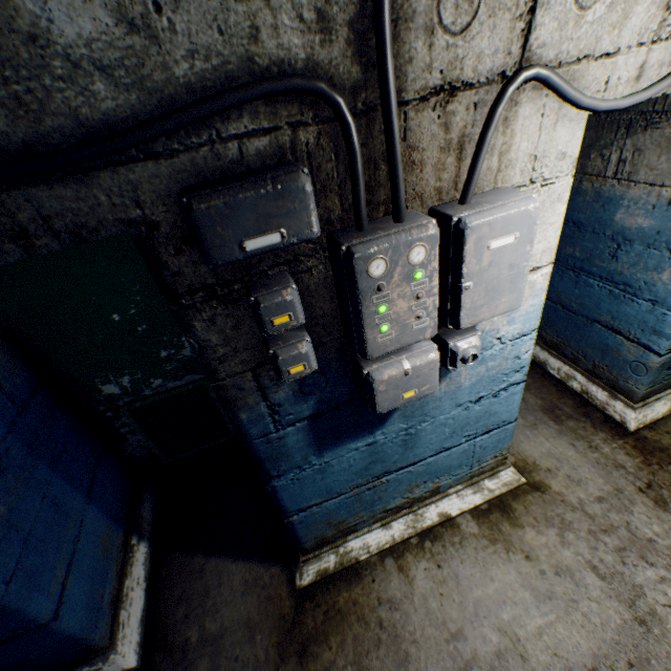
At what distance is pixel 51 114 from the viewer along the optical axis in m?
0.65

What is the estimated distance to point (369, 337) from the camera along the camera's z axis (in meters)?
1.04

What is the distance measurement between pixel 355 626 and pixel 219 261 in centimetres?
206

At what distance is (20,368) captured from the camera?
1829 millimetres

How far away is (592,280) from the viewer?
2395 mm

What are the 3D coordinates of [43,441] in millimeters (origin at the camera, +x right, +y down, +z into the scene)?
(-1579, 576, 1814)

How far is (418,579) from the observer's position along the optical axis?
6.33ft

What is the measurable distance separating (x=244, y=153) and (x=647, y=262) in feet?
7.99

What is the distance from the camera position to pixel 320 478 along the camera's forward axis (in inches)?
64.0

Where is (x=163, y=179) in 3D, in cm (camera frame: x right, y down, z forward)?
(-41, -37, 79)

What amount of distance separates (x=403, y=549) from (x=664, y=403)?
2183 millimetres

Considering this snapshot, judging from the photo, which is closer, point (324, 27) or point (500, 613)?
point (324, 27)

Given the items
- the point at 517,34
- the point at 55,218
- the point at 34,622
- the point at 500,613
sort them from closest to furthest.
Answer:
the point at 55,218 < the point at 517,34 < the point at 34,622 < the point at 500,613

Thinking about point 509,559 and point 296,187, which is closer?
point 296,187

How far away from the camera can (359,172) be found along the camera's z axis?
2.86 ft

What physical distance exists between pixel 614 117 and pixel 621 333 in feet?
4.45

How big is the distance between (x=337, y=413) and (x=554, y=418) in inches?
82.4

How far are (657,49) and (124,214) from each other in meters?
1.61

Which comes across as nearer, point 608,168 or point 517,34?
point 517,34

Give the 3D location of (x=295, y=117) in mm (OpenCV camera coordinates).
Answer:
(-96, -520, 802)

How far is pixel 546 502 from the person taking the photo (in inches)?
84.3

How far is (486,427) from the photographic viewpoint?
189 centimetres

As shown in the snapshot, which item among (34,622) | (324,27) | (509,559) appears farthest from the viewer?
(509,559)
